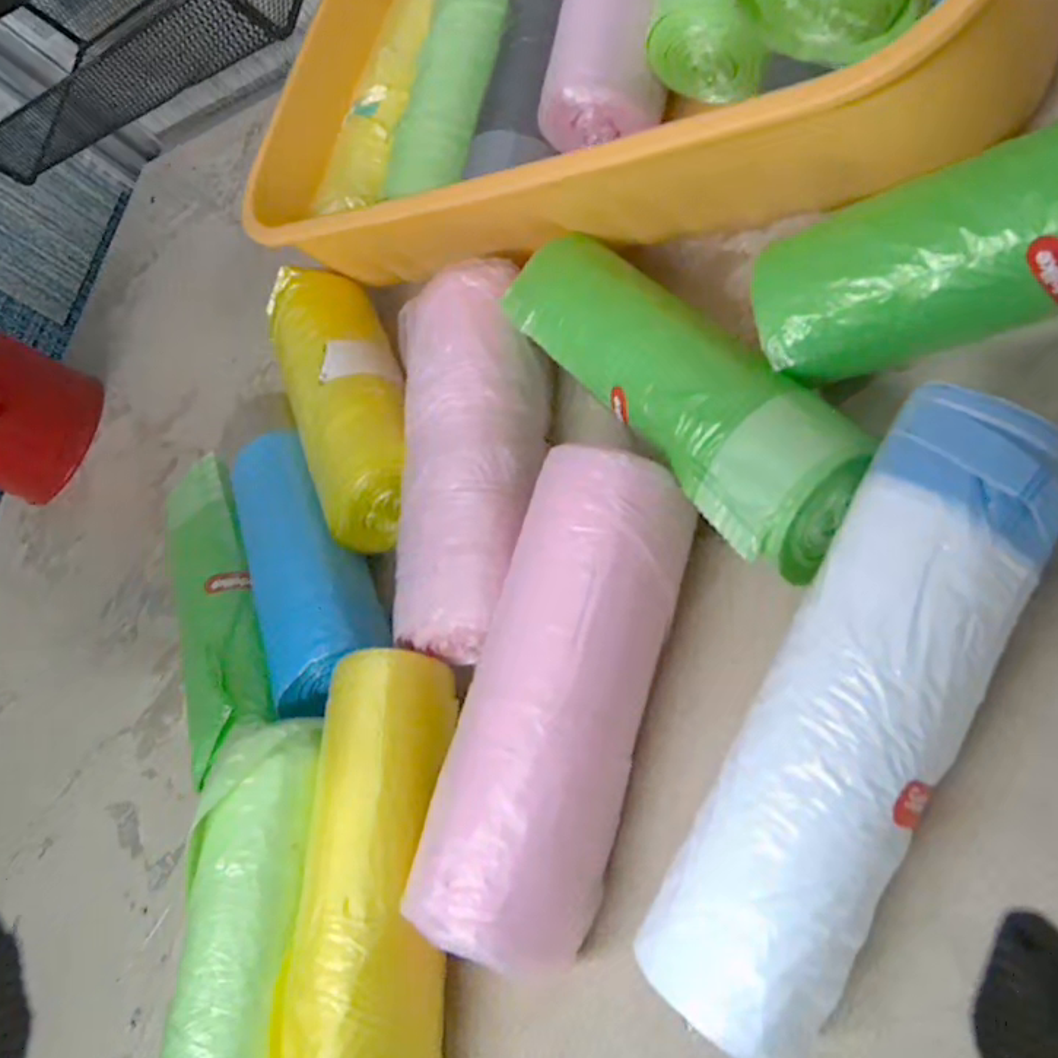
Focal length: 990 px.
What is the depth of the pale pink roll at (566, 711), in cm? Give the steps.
True size ≈ 4.8 cm
Endpoints: (473, 684), (635, 732)
Size in pixels = √((635 - 473)² + (732 - 684)²) = 169 px
Depth = focal length × true size / size in pixels = 990 × 4.8 / 169 = 28.1 cm
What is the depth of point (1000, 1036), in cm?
9.2
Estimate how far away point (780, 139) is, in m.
0.278
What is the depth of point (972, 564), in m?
0.216
